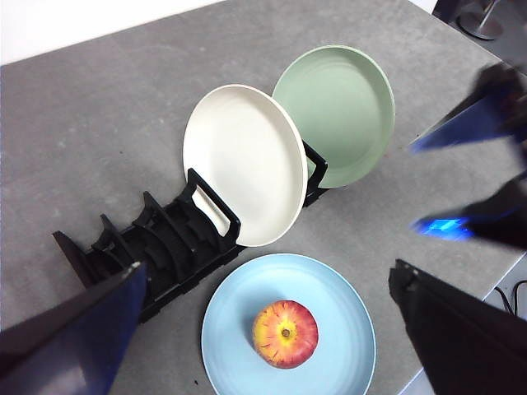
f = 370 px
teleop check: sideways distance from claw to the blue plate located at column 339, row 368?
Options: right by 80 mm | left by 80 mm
right by 80 mm
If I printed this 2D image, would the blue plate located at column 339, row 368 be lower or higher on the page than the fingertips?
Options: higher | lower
lower
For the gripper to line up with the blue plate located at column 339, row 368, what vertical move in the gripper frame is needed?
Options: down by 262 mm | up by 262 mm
down by 262 mm
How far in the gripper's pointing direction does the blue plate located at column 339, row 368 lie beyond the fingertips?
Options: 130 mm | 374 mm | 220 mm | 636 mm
220 mm
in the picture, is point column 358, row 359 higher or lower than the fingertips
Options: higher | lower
lower
